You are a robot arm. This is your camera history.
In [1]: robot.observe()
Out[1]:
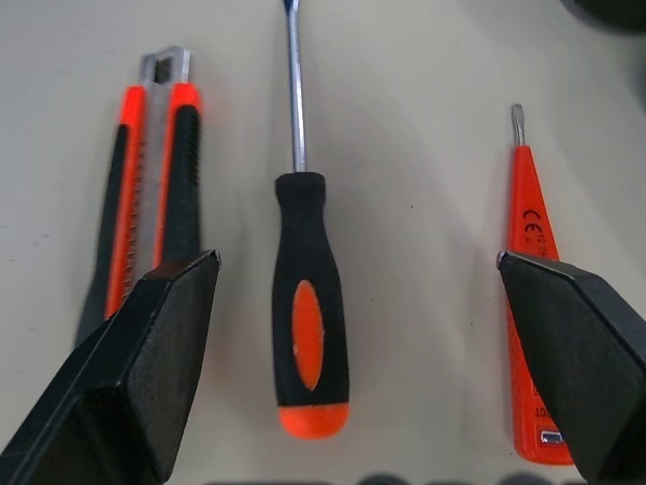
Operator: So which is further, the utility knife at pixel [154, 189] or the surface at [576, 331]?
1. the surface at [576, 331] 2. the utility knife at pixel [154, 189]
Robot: 2
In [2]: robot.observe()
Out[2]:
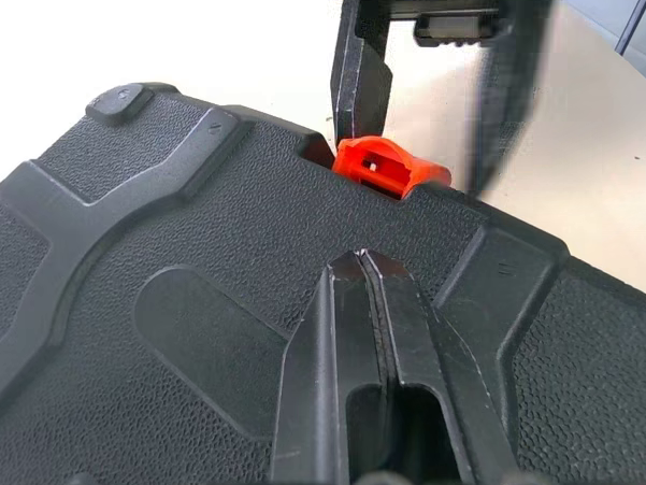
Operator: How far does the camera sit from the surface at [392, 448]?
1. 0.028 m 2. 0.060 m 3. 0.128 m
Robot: 2
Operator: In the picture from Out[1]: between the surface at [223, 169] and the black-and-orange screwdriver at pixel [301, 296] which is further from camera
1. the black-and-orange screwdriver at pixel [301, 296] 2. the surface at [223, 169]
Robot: 2
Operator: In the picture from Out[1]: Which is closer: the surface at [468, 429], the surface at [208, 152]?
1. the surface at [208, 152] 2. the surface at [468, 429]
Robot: 2
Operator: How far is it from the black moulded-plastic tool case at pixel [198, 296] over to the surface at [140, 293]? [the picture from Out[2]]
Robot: 0.020 m
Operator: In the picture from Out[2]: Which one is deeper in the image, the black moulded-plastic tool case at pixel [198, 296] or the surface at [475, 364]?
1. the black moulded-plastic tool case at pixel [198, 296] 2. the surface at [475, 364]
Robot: 1
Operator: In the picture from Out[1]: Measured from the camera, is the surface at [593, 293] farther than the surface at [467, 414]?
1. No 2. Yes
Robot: 1
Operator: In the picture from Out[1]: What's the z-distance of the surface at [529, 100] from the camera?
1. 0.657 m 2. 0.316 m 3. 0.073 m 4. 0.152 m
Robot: 4
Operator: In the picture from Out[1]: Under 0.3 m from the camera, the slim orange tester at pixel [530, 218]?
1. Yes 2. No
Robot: 1
